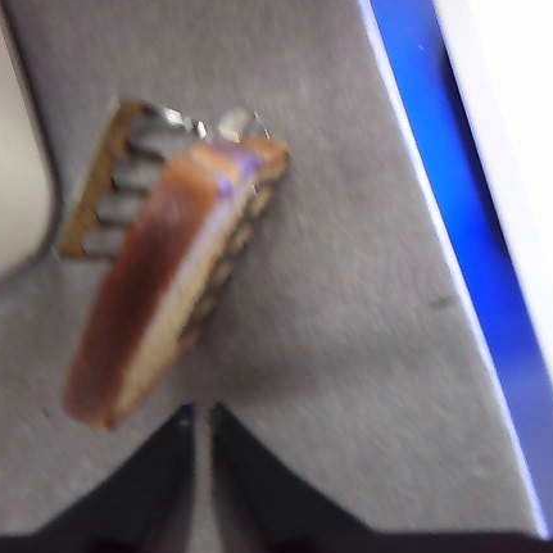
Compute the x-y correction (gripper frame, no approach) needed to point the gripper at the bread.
left: 15 millimeters; up: 12 millimeters
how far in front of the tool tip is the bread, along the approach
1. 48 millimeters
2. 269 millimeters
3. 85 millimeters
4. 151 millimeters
1.
